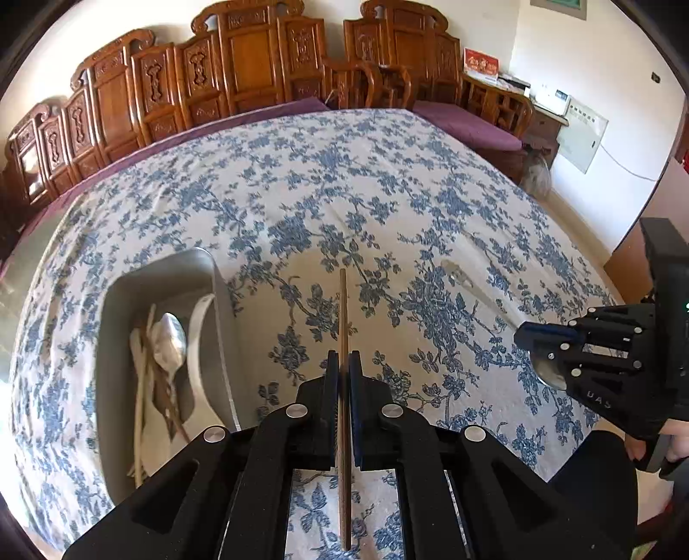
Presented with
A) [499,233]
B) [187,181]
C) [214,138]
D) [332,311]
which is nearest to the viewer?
[332,311]

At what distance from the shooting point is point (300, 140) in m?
0.448

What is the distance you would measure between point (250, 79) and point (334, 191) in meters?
1.056

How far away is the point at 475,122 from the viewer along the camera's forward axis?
2.977ft

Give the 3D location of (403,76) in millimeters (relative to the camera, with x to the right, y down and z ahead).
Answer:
(191, -699, 624)

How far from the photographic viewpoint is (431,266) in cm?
26.6

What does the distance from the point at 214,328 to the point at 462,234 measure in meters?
0.294

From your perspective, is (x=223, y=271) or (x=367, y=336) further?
(x=223, y=271)

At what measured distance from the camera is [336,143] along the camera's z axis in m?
0.440

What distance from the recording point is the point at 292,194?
1.101 feet

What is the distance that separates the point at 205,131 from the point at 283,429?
1.181 meters

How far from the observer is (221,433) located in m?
0.061

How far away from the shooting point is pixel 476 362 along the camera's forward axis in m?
0.204

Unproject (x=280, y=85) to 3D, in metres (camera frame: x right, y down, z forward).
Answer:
(-0.292, -0.956, 0.915)

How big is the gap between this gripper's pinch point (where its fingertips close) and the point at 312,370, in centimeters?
7.9

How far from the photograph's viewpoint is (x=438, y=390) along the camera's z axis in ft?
0.627

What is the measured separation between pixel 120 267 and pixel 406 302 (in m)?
0.360

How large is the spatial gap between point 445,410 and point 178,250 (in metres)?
0.328

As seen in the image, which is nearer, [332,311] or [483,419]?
[483,419]

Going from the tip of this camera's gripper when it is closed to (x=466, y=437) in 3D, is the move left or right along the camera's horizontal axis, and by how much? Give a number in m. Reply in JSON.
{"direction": "right", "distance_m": 0.034}

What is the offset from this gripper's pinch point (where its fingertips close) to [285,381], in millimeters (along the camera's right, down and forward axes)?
(-45, 33, 64)

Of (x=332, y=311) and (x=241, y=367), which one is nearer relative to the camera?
(x=241, y=367)

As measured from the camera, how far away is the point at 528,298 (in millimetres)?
245

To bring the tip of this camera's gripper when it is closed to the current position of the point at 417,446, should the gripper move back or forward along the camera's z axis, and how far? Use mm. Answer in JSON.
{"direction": "back", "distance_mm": 72}

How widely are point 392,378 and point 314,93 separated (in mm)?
1303

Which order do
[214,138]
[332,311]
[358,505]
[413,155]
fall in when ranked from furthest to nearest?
[214,138], [413,155], [332,311], [358,505]

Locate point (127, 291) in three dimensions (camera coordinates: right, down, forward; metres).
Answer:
(-0.207, -0.001, 0.191)
